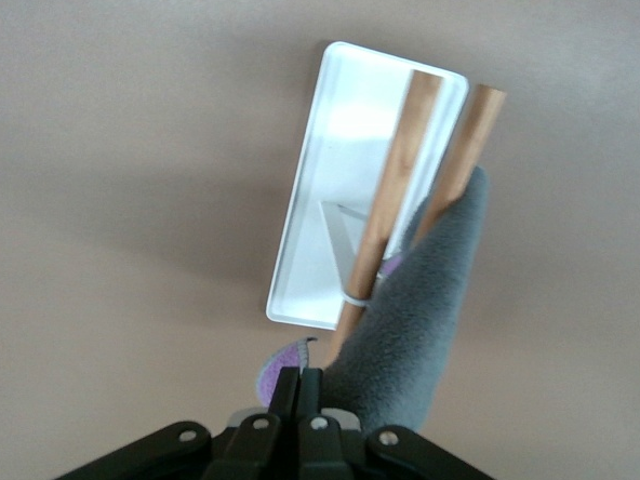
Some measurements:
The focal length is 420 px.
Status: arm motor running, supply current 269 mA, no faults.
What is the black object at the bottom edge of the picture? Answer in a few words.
A robot gripper
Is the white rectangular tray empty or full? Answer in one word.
Empty
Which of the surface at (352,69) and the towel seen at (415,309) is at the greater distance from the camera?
the surface at (352,69)
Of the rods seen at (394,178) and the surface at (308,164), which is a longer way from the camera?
the surface at (308,164)
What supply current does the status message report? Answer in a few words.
269 mA
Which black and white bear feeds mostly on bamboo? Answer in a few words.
The giant panda
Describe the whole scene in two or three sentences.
A black gripper at the bottom of the picture is by a grey fuzzy cloth with a bit of purple showing and two wooden rods. Behind them, a white rectangular tray lies on a plain beige surface. Soft shadows fall across the surface.
